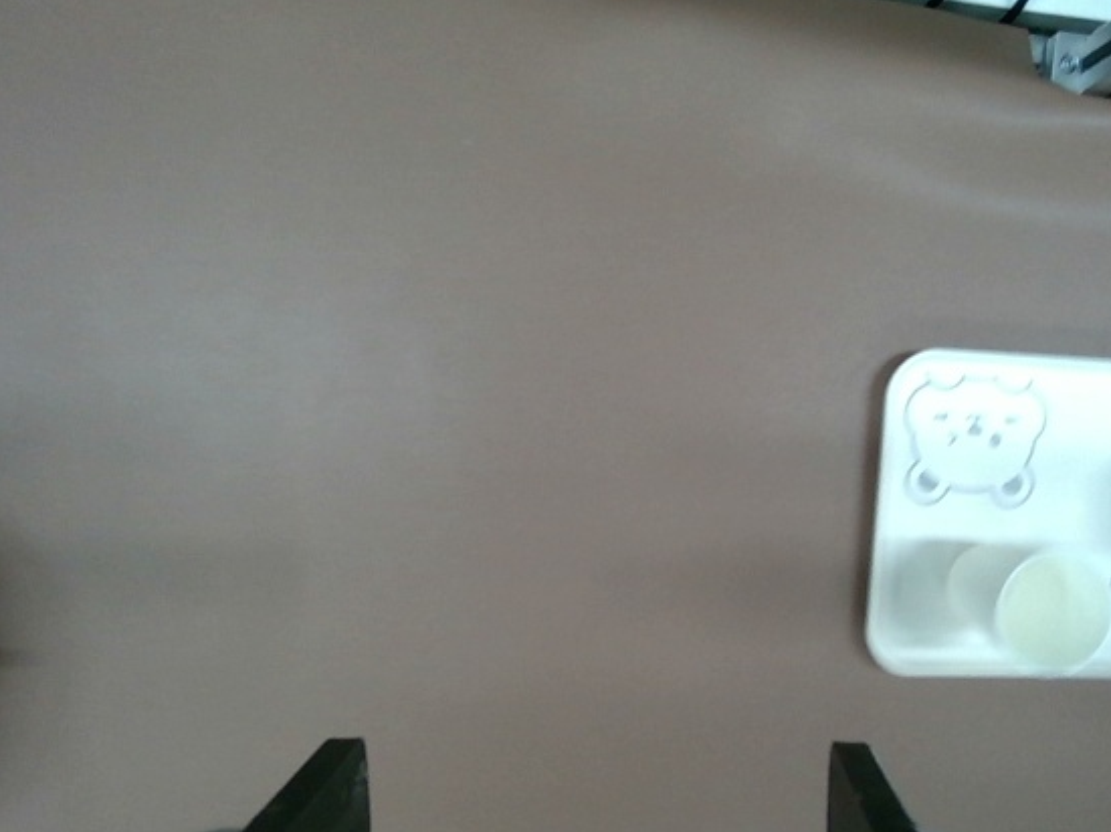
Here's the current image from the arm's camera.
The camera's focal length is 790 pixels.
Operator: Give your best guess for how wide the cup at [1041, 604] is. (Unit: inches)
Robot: 2.6 inches.
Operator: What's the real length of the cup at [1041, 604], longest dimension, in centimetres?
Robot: 10.0 centimetres.
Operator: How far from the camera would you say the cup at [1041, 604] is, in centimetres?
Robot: 48.2 centimetres.
